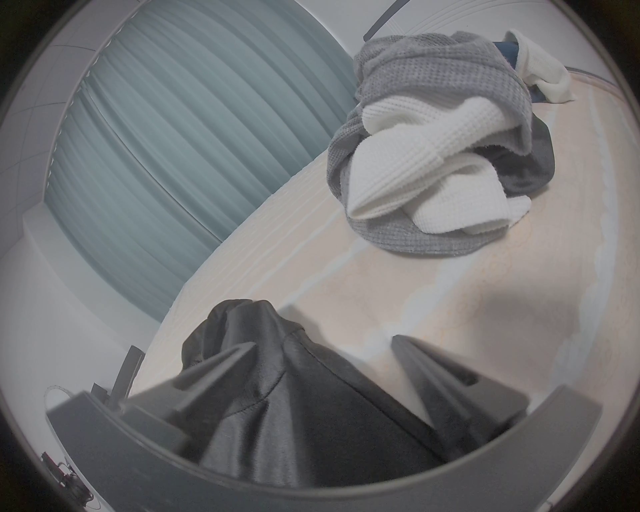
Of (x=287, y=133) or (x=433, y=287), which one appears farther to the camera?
(x=287, y=133)

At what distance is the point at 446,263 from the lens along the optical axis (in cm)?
8.6

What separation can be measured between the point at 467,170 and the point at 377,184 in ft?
0.156

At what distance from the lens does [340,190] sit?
0.632 feet

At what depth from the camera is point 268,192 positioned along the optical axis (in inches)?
47.03

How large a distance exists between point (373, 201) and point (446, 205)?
0.039 meters

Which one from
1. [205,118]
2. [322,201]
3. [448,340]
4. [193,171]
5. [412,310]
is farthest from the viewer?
[193,171]

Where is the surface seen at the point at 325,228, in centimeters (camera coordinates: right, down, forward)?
(0.7, -3.3, 20.8)

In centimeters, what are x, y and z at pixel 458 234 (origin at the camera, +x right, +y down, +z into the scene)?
(7.6, -1.2, 7.9)

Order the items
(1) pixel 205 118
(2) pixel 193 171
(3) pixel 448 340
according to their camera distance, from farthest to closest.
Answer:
(2) pixel 193 171 → (1) pixel 205 118 → (3) pixel 448 340

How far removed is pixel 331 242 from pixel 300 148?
46.78 inches

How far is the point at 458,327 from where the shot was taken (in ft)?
0.203

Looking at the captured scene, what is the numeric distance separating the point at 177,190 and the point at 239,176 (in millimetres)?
516

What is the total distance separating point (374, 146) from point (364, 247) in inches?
3.05

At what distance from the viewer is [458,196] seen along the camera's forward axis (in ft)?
0.227

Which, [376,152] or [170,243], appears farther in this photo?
[170,243]

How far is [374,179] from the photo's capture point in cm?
8.6

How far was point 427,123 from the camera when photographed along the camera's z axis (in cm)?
6.2

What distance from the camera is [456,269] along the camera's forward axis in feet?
0.262

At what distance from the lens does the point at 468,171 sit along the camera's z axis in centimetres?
6.3

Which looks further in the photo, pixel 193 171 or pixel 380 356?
pixel 193 171

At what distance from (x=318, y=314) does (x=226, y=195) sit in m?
1.325

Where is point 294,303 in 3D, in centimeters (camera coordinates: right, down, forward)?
(-2.2, 4.2, 14.9)
